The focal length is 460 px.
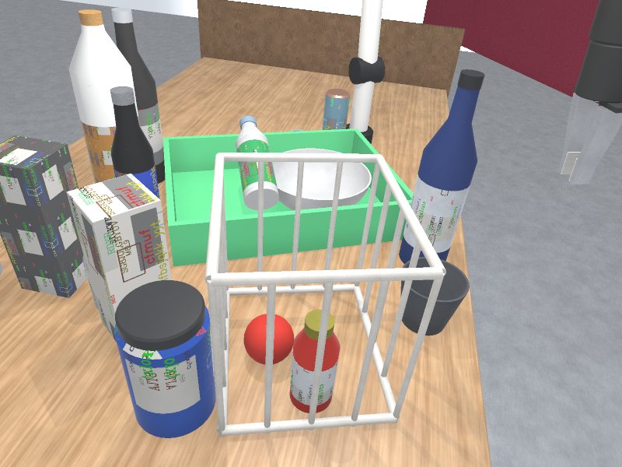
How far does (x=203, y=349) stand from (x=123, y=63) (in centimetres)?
48.6

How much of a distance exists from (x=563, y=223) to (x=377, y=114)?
52.88 inches

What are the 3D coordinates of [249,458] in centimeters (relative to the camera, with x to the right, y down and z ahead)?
(-6.2, 22.9, 46.7)

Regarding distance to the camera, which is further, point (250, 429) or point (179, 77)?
point (179, 77)

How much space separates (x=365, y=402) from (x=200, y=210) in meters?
0.453

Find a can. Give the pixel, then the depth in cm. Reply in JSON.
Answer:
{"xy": [336, 109], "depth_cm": 98.6}

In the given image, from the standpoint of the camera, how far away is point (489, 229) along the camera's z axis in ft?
6.715

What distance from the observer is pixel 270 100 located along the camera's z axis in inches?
50.93

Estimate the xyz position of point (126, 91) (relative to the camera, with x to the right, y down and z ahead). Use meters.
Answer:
(-0.255, -0.196, 0.635)

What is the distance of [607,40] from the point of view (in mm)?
490

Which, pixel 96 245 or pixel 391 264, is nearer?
pixel 96 245

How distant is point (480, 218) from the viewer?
6.956 feet

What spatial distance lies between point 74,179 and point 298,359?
375 millimetres

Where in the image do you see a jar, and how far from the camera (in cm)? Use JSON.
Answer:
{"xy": [167, 356], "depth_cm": 40.2}

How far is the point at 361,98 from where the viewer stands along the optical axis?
3.373ft

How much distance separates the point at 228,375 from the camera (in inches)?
21.49

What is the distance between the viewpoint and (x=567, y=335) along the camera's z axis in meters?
1.555

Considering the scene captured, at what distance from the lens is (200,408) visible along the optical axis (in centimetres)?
46.9

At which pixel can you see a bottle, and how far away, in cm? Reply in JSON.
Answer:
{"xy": [307, 362], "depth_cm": 46.5}

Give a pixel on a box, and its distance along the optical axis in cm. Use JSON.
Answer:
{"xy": [40, 215], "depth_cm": 54.9}

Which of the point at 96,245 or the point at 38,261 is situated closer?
the point at 96,245
